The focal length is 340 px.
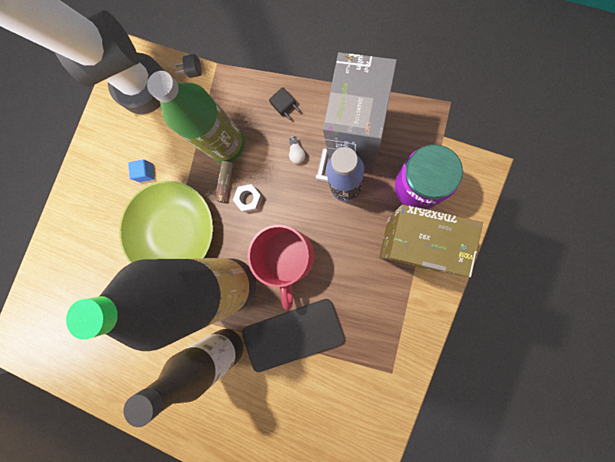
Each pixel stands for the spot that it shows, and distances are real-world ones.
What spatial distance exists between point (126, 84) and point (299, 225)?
0.350 meters

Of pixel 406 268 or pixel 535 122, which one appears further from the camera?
pixel 535 122

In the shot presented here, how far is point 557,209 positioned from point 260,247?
52.99 inches

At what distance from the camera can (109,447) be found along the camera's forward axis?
23.50 inches

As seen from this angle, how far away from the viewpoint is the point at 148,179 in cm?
58.6

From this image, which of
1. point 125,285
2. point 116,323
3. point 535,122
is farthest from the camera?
point 535,122

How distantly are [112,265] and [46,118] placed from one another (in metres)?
1.554

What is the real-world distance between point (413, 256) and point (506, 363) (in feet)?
4.117

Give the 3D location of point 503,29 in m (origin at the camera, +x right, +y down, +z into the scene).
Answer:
(0.817, -0.839, 1.433)

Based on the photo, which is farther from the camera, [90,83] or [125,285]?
[90,83]

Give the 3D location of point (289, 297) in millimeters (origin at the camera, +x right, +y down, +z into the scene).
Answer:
(-27, 100, 519)

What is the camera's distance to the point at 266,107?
0.576m

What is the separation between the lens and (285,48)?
1546 mm

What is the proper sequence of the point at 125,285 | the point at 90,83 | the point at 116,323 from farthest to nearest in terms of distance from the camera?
the point at 90,83 > the point at 125,285 > the point at 116,323

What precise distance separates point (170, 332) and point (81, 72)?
1.312 feet

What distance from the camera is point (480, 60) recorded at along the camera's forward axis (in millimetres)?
1435

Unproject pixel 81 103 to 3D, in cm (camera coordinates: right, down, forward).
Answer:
(-109.1, -61.3, 165.4)

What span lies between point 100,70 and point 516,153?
1458mm

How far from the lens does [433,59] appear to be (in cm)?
146.0

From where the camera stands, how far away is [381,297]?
530mm

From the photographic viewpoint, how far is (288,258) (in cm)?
54.8

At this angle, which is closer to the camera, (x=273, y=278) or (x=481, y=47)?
(x=273, y=278)

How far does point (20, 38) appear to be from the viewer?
67.90 inches
